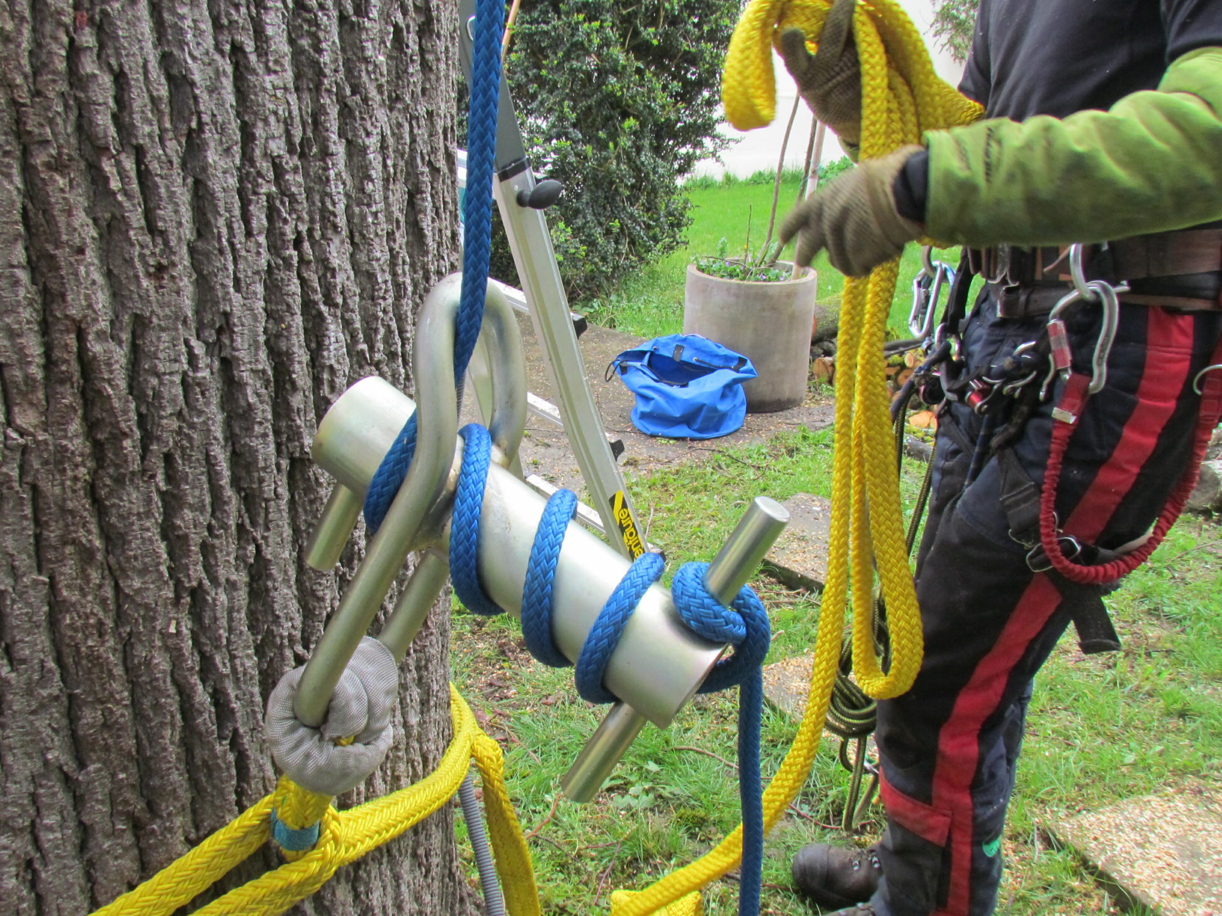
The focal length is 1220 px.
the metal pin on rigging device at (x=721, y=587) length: 0.22 m
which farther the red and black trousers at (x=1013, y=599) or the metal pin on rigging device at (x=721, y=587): the red and black trousers
